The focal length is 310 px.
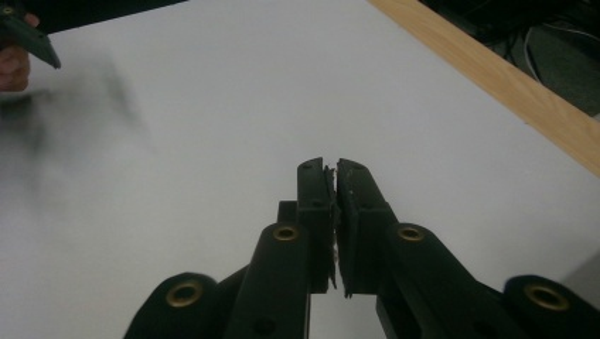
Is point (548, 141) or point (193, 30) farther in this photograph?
point (193, 30)

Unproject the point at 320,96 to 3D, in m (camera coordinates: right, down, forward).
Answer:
(0.023, -0.079, 0.334)

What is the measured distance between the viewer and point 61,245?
0.789 feet

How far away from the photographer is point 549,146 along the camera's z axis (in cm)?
29.9

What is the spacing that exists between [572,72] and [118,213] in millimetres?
1678

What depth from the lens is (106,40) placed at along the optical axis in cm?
38.1

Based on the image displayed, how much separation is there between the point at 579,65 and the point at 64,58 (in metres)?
1.742

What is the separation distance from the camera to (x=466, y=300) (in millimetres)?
52

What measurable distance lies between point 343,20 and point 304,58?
97mm

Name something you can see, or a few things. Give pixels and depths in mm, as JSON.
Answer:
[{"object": "white table", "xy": [234, 99], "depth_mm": 329}]

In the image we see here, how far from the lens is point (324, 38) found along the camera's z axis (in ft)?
1.280

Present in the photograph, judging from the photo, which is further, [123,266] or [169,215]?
[169,215]

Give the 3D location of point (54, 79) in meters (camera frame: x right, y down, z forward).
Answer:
(-0.274, -0.100, 0.341)

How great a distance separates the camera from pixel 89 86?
1.105 feet

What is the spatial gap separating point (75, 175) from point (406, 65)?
36.4 centimetres

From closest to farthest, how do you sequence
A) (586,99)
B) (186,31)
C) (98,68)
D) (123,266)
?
(123,266) < (98,68) < (186,31) < (586,99)

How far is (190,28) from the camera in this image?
1.307 ft

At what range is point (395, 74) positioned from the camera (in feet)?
1.164
